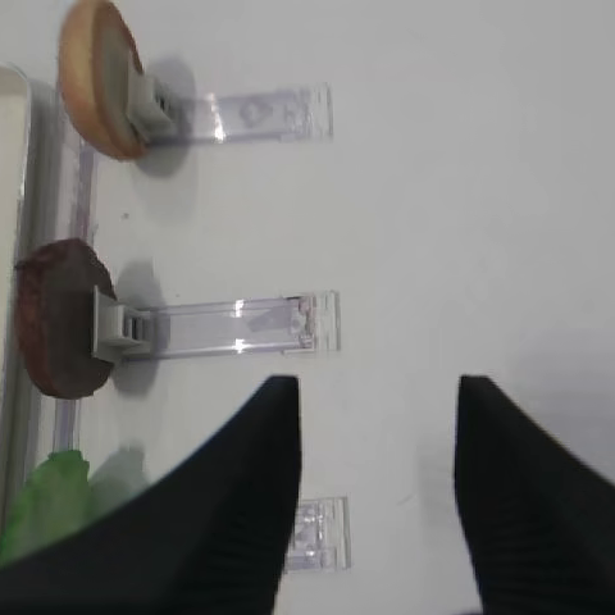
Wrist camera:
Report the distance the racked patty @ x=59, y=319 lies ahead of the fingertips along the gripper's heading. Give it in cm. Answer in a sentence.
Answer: The fingertips would draw level with the racked patty @ x=59, y=319 after a forward move of 19.5 cm.
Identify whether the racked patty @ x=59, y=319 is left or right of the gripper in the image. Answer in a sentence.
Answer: To bring the tool in line with the racked patty @ x=59, y=319, nudge it left.
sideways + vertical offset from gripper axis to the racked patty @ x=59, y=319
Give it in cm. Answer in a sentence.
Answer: In the gripper's own frame, pointing the fingers straight at the racked patty @ x=59, y=319 calls for a shift of 16.5 cm to the left and 6.8 cm down.
